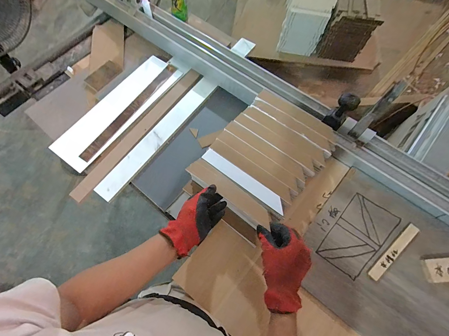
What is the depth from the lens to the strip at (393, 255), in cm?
54.0
